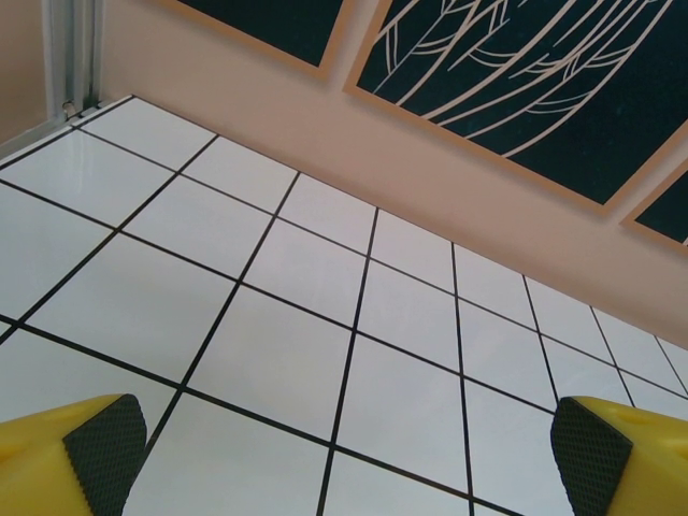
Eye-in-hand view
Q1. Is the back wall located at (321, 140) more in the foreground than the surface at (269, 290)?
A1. no

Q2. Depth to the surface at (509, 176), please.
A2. about 469 millimetres

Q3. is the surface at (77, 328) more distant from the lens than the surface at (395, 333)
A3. no

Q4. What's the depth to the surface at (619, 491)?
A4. about 72 millimetres

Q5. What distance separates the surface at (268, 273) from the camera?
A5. about 353 millimetres

